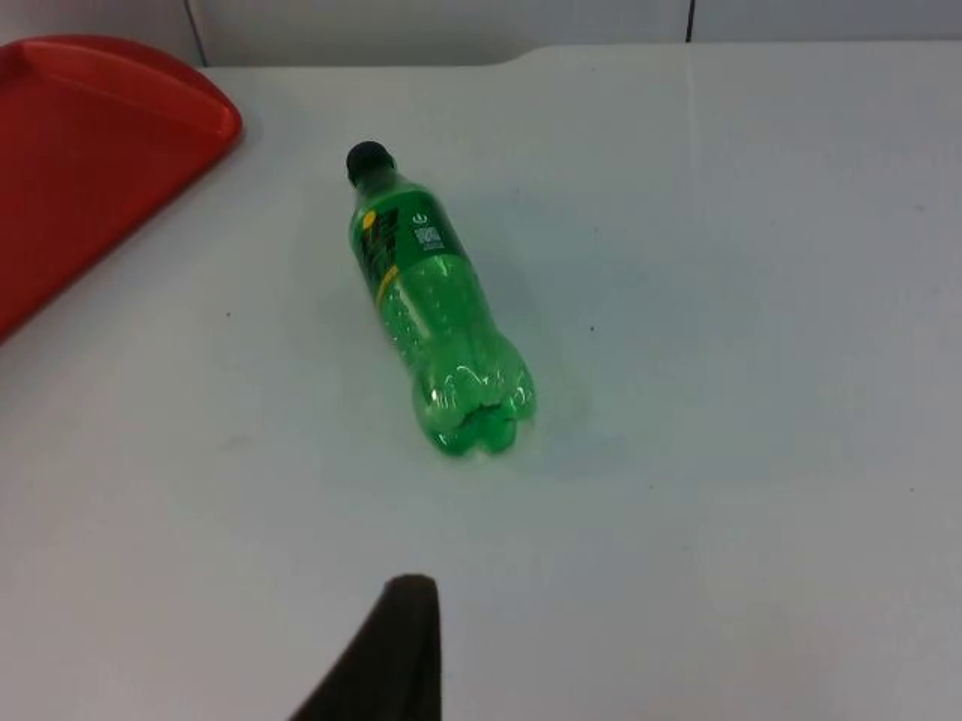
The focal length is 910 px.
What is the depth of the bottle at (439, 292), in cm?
49.0
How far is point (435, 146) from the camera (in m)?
0.649
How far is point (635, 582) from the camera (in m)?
0.420
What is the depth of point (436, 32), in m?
0.729
